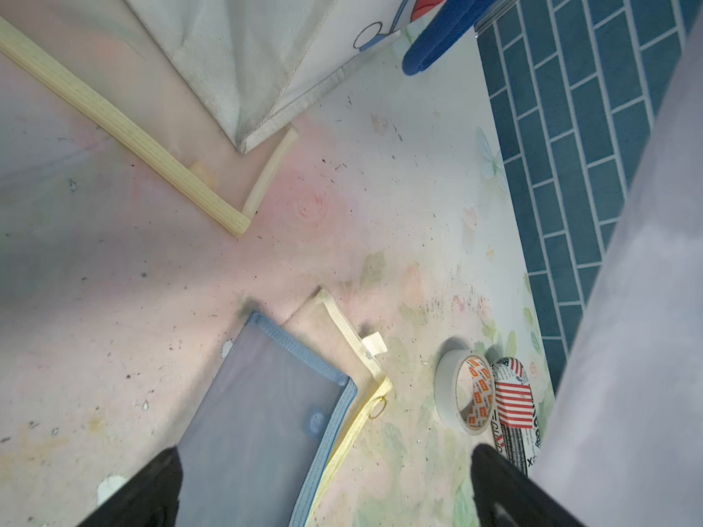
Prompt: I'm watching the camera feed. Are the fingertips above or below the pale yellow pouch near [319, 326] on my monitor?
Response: below

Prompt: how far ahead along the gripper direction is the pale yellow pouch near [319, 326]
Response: approximately 0.165 m

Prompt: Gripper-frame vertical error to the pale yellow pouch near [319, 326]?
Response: down 0.070 m

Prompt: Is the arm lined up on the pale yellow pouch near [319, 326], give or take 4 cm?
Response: no

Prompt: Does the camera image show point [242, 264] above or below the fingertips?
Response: above

